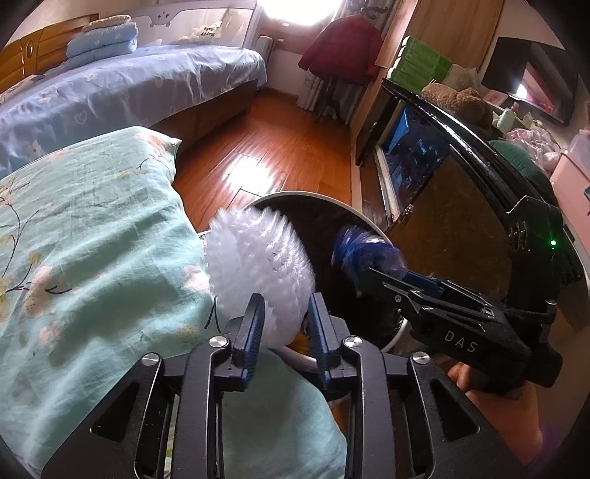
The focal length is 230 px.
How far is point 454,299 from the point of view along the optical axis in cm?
15.0

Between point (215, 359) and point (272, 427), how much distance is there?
0.230 feet

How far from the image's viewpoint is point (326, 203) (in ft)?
0.919

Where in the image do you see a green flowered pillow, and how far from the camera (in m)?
(92,221), 0.146 m

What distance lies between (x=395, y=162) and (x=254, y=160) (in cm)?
70.3

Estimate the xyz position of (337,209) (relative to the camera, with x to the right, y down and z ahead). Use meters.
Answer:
(0.068, -0.042, 0.283)

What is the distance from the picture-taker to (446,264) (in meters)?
0.313

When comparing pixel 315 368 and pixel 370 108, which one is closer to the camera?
pixel 315 368

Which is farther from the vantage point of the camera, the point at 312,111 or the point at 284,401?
the point at 312,111

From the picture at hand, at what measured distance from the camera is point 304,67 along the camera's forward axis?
1.593 m

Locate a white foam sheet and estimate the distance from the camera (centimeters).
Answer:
[257, 265], 11.8 centimeters

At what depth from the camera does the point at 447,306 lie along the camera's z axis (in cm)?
10.9

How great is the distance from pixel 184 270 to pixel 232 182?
0.892 metres

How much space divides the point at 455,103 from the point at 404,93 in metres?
0.244

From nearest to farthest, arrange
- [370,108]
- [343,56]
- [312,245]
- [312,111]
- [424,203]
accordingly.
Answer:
[312,245] → [424,203] → [370,108] → [343,56] → [312,111]

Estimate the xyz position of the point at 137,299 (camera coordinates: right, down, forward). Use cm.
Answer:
(-9.4, 3.6, 12.1)

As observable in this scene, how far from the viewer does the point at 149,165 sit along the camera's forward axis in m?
0.204

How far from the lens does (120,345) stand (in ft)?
0.336

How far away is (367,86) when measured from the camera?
1462mm
